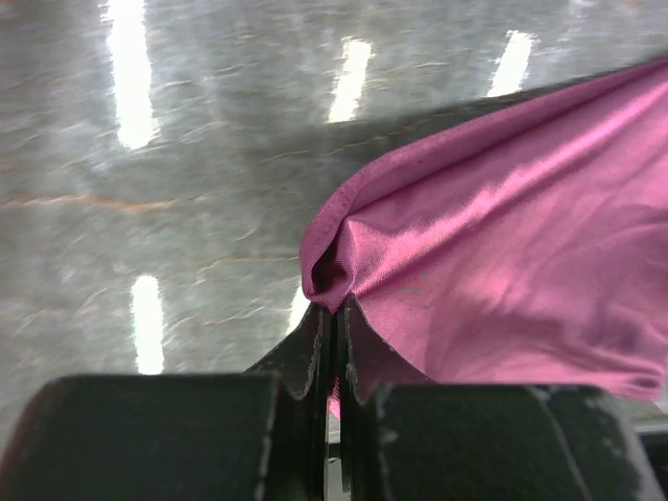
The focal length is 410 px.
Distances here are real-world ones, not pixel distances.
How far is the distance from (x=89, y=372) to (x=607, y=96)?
273 millimetres

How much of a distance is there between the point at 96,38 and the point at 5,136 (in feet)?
0.153

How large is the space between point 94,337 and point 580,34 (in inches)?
9.68

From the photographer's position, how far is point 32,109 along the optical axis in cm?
13.2

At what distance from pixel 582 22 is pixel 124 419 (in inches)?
7.57

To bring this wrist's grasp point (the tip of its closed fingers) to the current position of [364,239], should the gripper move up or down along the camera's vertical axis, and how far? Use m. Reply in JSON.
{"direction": "up", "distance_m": 0.024}

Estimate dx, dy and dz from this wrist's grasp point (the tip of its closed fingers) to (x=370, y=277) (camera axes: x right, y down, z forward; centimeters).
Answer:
(1.5, -0.7, 3.5)

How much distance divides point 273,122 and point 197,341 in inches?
4.68

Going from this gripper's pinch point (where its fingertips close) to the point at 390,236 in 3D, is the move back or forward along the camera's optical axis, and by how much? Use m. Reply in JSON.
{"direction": "forward", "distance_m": 0.026}

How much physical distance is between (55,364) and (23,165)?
0.343 feet

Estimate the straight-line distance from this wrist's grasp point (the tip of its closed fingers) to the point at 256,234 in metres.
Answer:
0.052

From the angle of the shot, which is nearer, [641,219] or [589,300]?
[641,219]

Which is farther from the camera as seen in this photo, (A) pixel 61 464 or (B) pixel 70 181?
(B) pixel 70 181

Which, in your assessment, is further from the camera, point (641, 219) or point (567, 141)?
point (641, 219)

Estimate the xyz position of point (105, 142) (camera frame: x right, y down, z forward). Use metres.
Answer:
(-0.082, -0.039, 0.142)

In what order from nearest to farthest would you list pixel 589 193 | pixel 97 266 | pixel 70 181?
pixel 70 181, pixel 97 266, pixel 589 193

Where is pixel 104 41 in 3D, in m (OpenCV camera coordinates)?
(-0.073, -0.065, 0.125)

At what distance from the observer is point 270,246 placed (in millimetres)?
183

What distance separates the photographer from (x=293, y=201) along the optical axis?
0.172 metres

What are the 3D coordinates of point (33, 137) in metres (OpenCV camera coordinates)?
(-0.103, -0.039, 0.136)

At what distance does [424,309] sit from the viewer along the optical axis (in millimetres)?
213

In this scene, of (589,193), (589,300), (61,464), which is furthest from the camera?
(589,300)

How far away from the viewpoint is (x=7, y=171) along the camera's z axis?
141mm

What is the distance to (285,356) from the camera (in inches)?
3.56

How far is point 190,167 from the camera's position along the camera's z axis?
0.154 metres

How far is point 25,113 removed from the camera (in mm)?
132

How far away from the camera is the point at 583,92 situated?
169 mm
